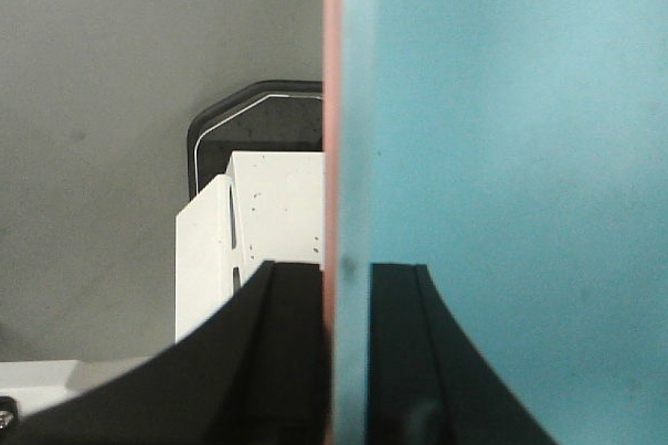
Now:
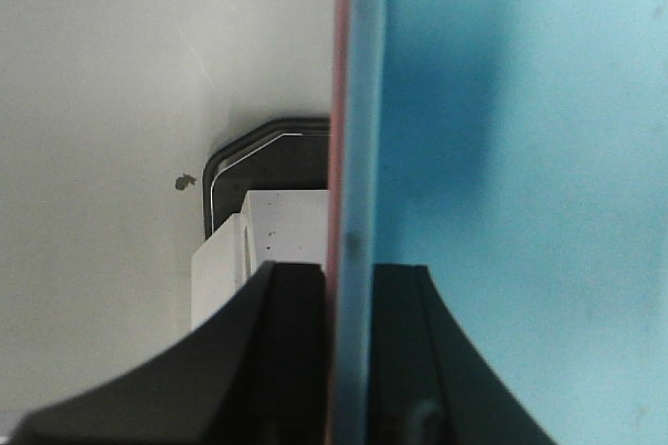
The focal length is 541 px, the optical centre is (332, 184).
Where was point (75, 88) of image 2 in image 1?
[42, 44]
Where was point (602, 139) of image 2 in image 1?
[567, 58]
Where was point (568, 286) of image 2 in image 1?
[529, 208]
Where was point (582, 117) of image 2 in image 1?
[548, 34]
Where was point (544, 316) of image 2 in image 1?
[506, 238]
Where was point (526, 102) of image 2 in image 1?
[493, 17]
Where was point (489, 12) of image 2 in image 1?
out of view
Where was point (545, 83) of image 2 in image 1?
out of view
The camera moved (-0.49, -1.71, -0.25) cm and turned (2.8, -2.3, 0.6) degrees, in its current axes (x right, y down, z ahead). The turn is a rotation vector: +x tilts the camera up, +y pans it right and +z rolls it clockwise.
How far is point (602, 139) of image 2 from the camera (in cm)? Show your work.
Match in image 1: (567, 58)
Lens distortion: small
Corrected for the turn = (567, 58) rotated by (-2.8, 2.3, -0.6) degrees = (589, 81)
Shift in y = 81 - 139 = -58 px
Pixels from centre = 81 - 184 = -103 px
Depth = (focal length * move down - pixels from centre * move ahead) / shift = (541 * (-1.71) - (-103) * (-0.25)) / (-58) = (-925.11 - 25.75) / (-58) = -950.86 / (-58) = 16.4 cm
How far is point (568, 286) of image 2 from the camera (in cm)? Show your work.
Match in image 1: (529, 208)
Lens distortion: small
Corrected for the turn = (529, 208) rotated by (-2.8, 2.3, -0.6) degrees = (555, 233)
Shift in y = 233 - 286 = -53 px
Pixels from centre = 233 - 184 = 49 px
Depth = (focal length * move down - pixels from centre * move ahead) / shift = (541 * (-1.71) - 49 * (-0.25)) / (-53) = (-925.11 - (-12.25)) / (-53) = -912.86 / (-53) = 17.2 cm
